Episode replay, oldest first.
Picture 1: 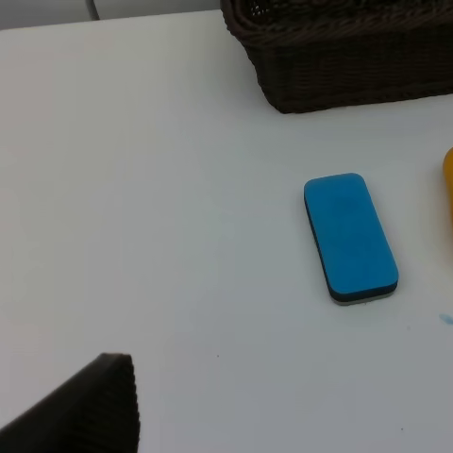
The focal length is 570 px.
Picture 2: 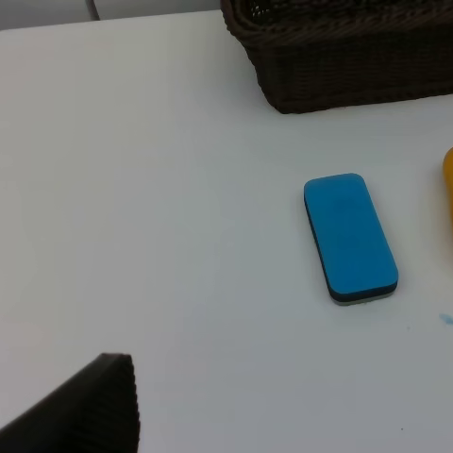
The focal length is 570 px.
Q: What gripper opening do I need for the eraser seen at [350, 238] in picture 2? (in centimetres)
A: 5.0 cm.
